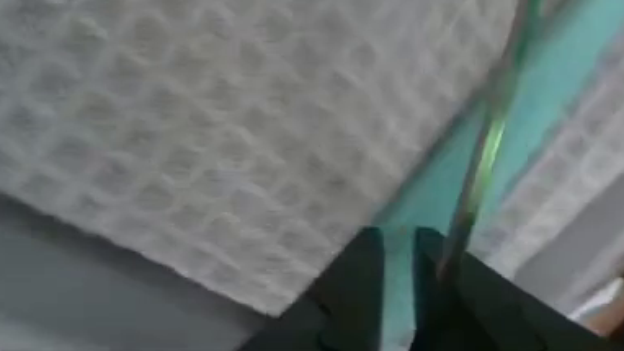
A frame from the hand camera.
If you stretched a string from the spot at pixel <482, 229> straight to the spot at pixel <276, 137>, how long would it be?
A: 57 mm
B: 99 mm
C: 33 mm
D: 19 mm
A
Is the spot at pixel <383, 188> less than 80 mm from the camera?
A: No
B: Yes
A
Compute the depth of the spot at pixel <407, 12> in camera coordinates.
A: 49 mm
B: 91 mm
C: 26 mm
B
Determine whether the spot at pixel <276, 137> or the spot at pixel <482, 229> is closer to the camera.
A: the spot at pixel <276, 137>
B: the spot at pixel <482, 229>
A
